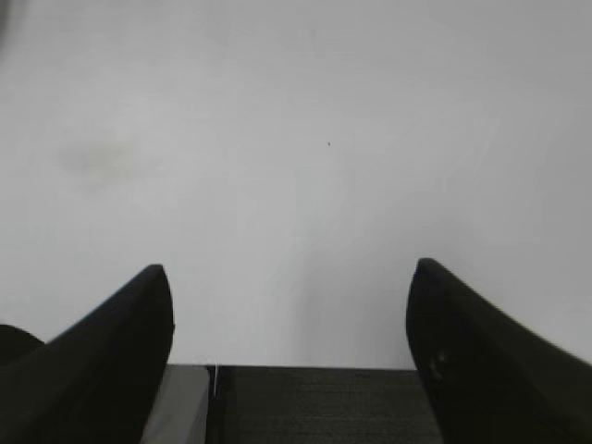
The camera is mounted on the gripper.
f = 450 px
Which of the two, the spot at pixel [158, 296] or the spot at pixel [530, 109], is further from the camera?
spot at pixel [530, 109]
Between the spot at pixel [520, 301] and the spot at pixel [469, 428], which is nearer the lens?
spot at pixel [469, 428]
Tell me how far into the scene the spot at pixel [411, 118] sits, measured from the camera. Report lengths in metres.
0.320
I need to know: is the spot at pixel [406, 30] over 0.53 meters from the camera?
No.
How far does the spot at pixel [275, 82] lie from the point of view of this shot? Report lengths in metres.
0.313
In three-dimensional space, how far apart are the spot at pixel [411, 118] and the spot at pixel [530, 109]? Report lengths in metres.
0.087
